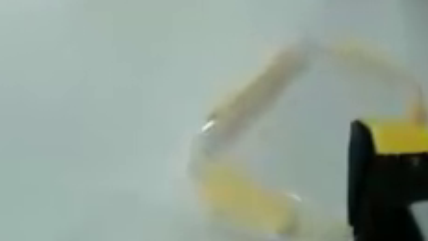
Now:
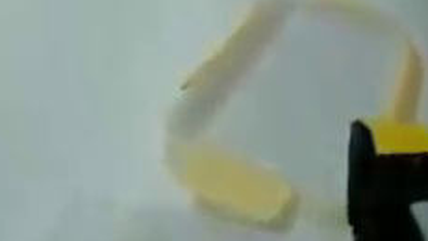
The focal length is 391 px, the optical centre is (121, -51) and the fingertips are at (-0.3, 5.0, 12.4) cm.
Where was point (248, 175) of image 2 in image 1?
[261, 196]
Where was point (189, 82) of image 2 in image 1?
[214, 114]
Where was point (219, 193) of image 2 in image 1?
[233, 210]
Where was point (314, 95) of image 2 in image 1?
[327, 133]
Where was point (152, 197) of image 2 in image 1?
[170, 210]
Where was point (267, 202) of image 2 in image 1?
[278, 220]
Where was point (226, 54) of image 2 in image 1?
[250, 92]
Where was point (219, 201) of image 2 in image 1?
[233, 217]
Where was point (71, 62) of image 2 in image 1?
[108, 89]
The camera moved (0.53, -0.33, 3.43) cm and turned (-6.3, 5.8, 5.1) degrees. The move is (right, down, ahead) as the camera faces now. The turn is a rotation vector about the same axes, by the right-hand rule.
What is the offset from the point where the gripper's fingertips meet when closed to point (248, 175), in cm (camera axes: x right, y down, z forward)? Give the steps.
Same point in image 1: (261, 196)
Lens distortion: too large to triangulate
Depth ~ 18.2 cm
Right of the camera ~ 7.0 cm
Down from the camera ~ 12.5 cm
Offset = (right, down, depth) - fingertips = (7.0, 12.5, 18.2) - (-0.3, 5.0, 12.4) = (7.3, 7.5, 5.8) cm
Between the fingers? no
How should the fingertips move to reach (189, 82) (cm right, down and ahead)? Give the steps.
Same point in image 1: (214, 114)
Lens distortion: too large to triangulate
Depth ~ 26.0 cm
Right of the camera ~ 4.8 cm
Down from the camera ~ 9.3 cm
Offset = (right, down, depth) - fingertips = (4.8, 9.3, 26.0) - (-0.3, 5.0, 12.4) = (5.1, 4.3, 13.6) cm
Between the fingers? no
